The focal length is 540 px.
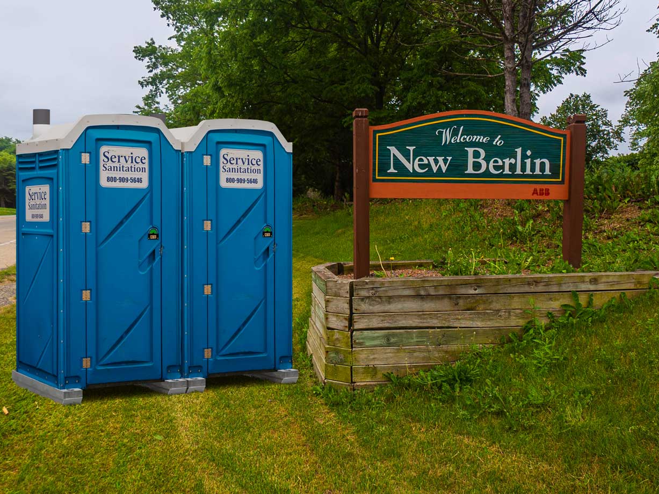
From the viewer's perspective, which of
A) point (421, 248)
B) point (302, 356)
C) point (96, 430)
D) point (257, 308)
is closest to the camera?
point (96, 430)

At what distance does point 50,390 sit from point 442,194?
12.3 ft

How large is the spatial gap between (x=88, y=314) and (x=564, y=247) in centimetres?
452

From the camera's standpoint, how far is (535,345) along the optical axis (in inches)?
170

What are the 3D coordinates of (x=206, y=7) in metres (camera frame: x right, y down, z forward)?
(-3.84, -7.51, 16.96)

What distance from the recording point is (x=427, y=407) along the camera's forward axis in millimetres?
3976

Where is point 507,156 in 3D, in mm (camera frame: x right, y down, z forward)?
(1727, -876, 5149)

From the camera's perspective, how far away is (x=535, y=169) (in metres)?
5.21

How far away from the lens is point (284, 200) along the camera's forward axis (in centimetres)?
470

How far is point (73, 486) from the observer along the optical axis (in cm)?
321

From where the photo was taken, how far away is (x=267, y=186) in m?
4.63

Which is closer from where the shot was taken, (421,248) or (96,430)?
(96,430)

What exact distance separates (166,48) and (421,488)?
34249mm

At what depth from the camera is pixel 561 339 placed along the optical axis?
4327mm

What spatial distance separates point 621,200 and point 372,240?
15.4 feet

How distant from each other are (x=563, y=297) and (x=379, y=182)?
1.90m

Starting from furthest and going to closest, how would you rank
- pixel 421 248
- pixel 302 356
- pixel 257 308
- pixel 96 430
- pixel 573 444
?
pixel 421 248
pixel 302 356
pixel 257 308
pixel 96 430
pixel 573 444

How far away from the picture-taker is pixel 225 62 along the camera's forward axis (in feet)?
56.0

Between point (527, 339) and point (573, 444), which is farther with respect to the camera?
point (527, 339)

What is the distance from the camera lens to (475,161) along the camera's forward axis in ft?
16.7

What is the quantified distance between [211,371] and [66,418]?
44.5 inches

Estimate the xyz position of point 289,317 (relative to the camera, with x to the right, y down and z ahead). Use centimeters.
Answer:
(-36, 63, 486)

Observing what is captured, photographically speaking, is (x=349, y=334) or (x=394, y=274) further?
(x=394, y=274)
